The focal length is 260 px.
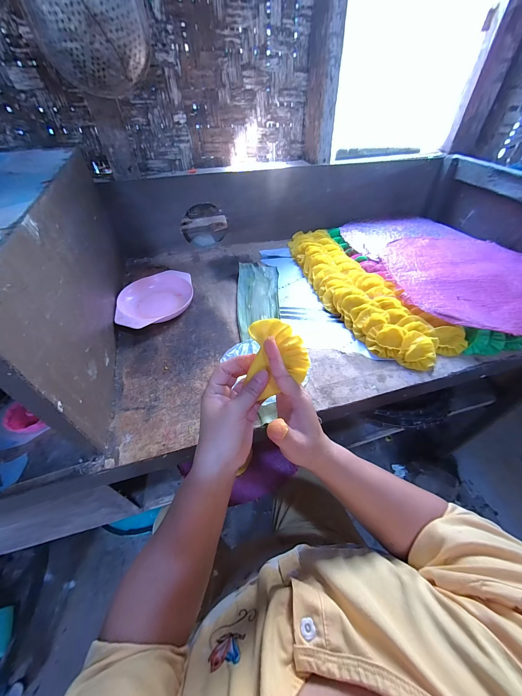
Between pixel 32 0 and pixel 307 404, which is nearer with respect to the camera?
pixel 307 404

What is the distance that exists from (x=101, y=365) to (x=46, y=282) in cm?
14.3

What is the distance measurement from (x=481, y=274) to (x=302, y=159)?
1.837ft

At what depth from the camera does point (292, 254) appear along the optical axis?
690mm

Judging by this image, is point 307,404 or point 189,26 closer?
point 307,404

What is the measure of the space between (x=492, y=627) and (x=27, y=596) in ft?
3.89

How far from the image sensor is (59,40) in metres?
0.42

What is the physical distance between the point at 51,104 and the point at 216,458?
849mm

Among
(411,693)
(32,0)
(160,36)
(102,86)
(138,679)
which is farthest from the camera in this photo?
(160,36)

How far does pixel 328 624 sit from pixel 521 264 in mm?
785

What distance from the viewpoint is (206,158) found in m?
0.74

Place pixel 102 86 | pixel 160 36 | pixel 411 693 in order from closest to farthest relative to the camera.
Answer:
pixel 411 693 < pixel 102 86 < pixel 160 36

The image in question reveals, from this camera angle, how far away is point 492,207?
0.67 meters

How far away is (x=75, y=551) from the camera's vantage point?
87.5cm

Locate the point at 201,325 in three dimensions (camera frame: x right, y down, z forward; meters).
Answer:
(-0.118, -0.045, 0.518)

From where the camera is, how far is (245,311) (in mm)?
544

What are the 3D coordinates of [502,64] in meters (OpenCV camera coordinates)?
(0.639, -0.750, 0.692)

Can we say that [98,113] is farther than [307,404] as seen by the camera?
Yes

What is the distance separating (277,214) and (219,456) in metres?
0.68

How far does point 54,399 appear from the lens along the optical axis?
10.22 inches

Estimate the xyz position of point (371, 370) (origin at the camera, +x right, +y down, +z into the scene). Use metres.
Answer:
(0.185, 0.038, 0.440)

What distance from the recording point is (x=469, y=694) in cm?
14.7

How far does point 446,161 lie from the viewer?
0.72 m
